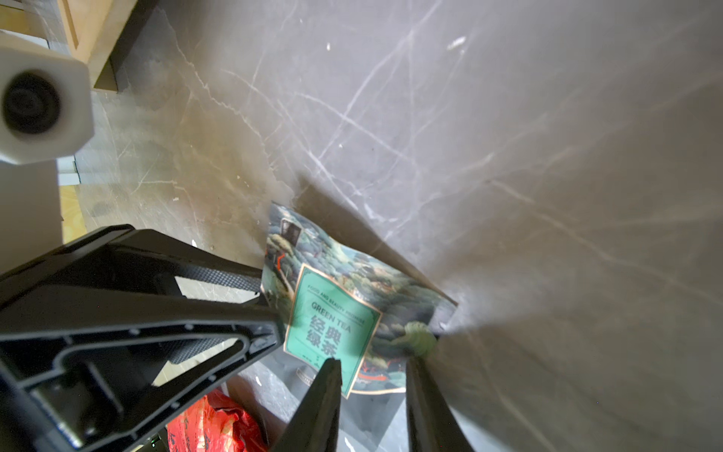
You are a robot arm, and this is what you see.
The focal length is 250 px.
<question>Taking pixel (497, 149) as the reference, how far behind it is pixel (223, 126) in depth? Tell me briefly.</question>
<answer>Taking pixel (497, 149) as the reference, pixel (223, 126) is farther away by 7.7 centimeters.</answer>
<question>Which has the lower depth value, pixel (389, 358) or pixel (519, 384)? Tell me briefly.</question>
<answer>Of the two, pixel (389, 358) and pixel (519, 384), the one nearest the camera is pixel (519, 384).</answer>
<question>Which of these two is further from the camera: pixel (362, 254), pixel (521, 337)? Tell me briefly.</question>
<answer>Of the pair pixel (362, 254) and pixel (521, 337), the one farther out is pixel (362, 254).</answer>
<question>If I drew a straight line from pixel (460, 294) to pixel (519, 384), how long would it be? Tell me briefly.</question>
<answer>Pixel (460, 294) and pixel (519, 384) are 3.0 centimeters apart.</answer>
<question>need distance pixel (223, 126) to pixel (521, 337)
Tell me briefly.</question>
<answer>Pixel (223, 126) and pixel (521, 337) are 17.0 centimeters apart.</answer>
<question>Pixel (460, 294) — depth? Tell me briefly.</question>
<answer>In camera coordinates, pixel (460, 294) has a depth of 8.4 centimeters.</answer>
